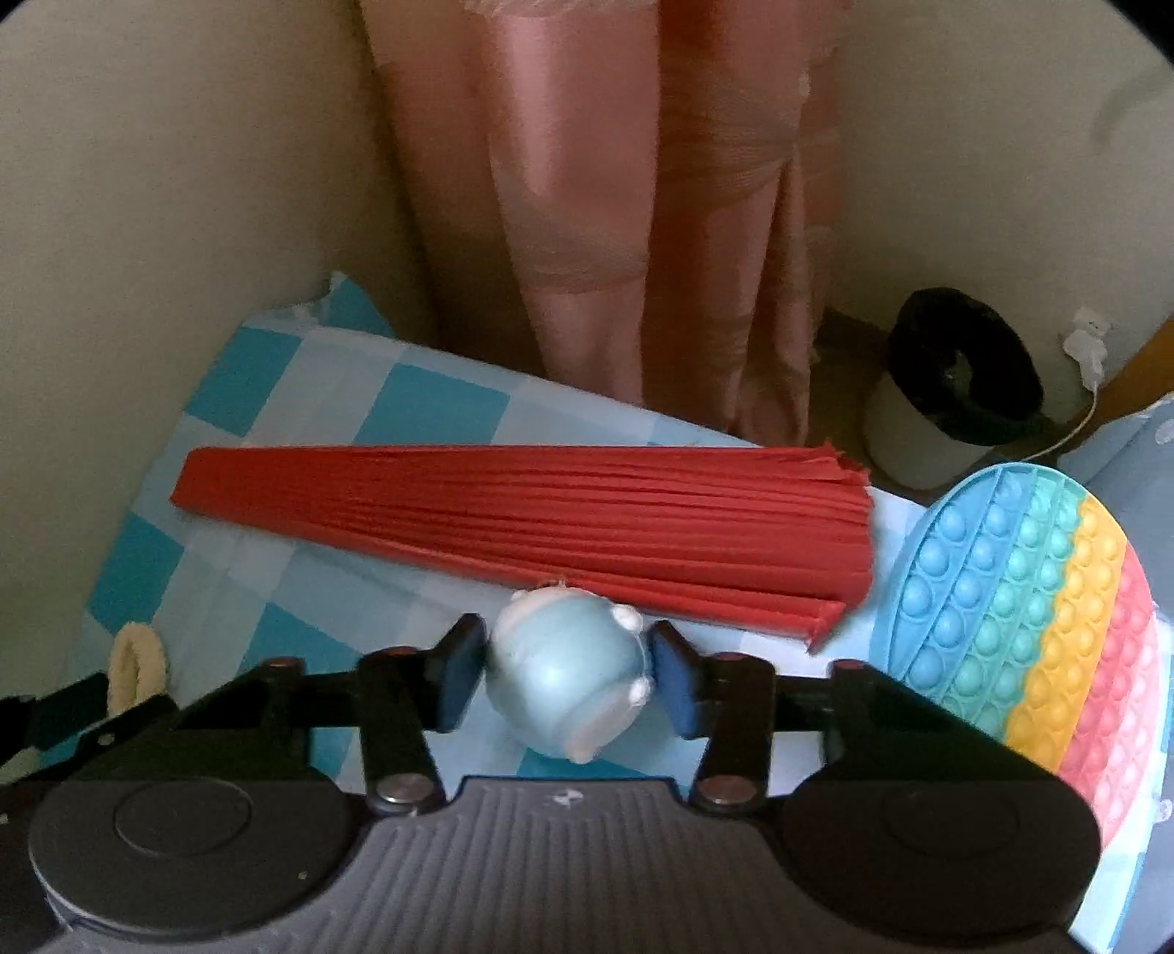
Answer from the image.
(1) Assess: is the round pale-blue plush toy too wide for a finger spread of 1.8 cm?
Solution: Yes.
(2) where is the red fan at column 756, row 538 relative to the round pale-blue plush toy at column 569, row 674 in camera left/right, up/down, forward/back terms? Report lengths in centimetres. Count right and up and forward as positive.
Solution: [+5.7, +3.1, +3.2]
